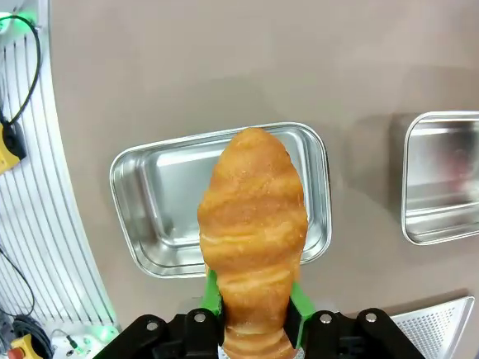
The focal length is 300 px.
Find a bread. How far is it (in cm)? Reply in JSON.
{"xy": [251, 214], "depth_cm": 11.5}
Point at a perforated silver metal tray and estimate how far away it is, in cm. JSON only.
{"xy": [434, 328], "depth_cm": 36.3}
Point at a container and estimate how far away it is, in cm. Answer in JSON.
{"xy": [159, 178], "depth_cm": 29.4}
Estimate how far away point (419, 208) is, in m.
0.297
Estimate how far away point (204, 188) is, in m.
0.298
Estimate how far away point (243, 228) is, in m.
0.115
